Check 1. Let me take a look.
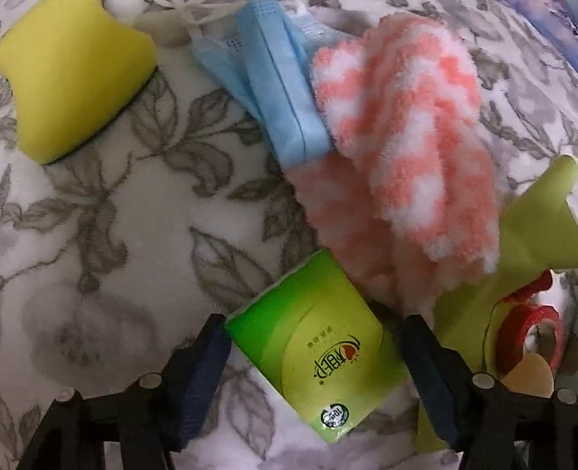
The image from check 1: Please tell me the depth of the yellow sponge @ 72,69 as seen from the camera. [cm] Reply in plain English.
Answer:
It's roughly 9.9 cm from the lens.
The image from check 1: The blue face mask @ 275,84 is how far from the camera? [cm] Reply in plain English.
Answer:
11.3 cm.
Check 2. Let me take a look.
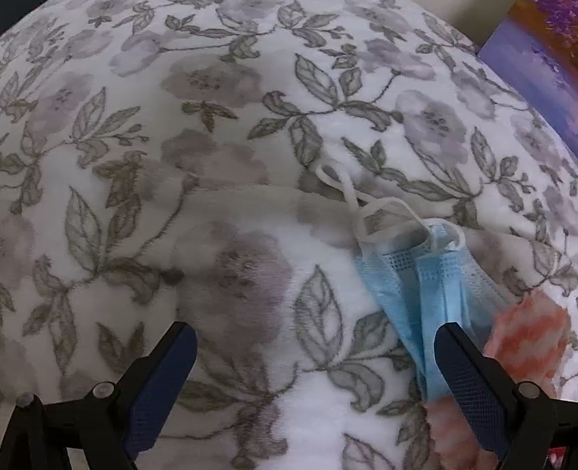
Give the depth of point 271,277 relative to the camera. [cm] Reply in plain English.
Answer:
Depth: 16.1 cm.
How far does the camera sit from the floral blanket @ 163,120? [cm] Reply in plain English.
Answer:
Its depth is about 18.6 cm.
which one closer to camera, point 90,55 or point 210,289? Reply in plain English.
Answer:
It looks like point 210,289 is nearer.
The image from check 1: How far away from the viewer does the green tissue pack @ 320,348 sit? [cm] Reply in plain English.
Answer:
It's about 10.4 cm away.
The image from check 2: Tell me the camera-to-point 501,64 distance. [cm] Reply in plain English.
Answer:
Maybe 25.0 cm.
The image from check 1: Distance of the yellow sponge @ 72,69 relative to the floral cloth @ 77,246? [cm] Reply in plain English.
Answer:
Estimated: 8.1 cm.
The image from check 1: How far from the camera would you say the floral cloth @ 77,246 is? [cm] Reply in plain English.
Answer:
Estimated at 11.9 cm.
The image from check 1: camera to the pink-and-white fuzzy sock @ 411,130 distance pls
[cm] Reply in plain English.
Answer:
About 8.9 cm from the camera.
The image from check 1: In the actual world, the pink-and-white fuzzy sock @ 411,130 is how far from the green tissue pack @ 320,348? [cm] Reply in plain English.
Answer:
I'd say 8.0 cm.
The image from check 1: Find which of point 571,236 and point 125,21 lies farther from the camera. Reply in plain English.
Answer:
Probably point 125,21.
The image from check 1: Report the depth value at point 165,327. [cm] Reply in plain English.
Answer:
Somewhere near 12.1 cm.
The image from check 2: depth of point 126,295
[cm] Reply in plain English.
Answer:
Its depth is about 14.8 cm.
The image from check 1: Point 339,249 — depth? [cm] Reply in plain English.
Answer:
Its depth is about 12.9 cm.
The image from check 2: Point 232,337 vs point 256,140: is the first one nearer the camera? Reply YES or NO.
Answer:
YES
